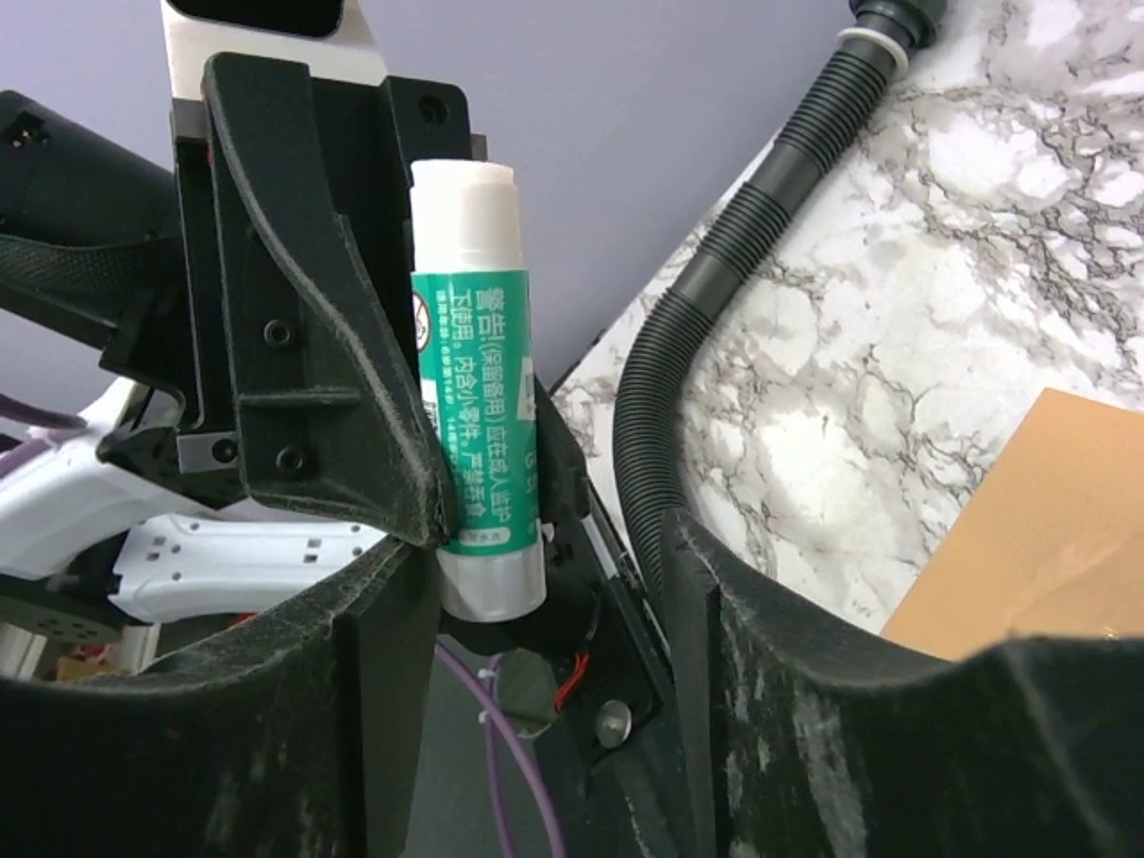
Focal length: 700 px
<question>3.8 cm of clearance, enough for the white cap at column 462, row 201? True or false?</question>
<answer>True</answer>
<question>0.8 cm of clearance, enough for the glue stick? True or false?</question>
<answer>False</answer>
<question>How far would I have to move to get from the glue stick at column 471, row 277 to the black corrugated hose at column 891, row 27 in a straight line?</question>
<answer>52.0 cm</answer>
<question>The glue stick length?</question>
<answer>7.6 cm</answer>
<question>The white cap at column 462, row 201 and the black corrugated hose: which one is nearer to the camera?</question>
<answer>The white cap</answer>
